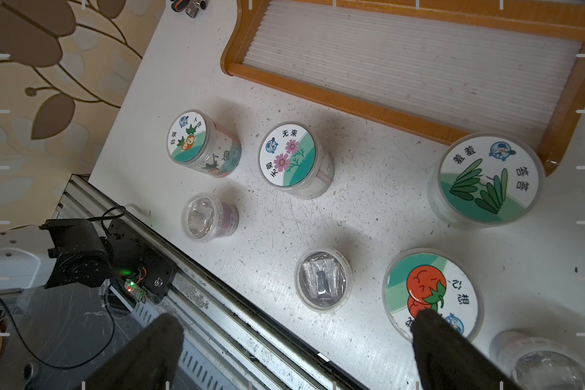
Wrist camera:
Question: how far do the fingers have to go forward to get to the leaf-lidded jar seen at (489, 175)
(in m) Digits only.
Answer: 0.150

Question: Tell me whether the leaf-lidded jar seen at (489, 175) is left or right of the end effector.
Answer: right

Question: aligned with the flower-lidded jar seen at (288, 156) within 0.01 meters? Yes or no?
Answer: No.

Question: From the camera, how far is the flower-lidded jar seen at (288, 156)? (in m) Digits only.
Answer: 0.312

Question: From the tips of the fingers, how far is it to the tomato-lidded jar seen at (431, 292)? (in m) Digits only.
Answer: 0.189

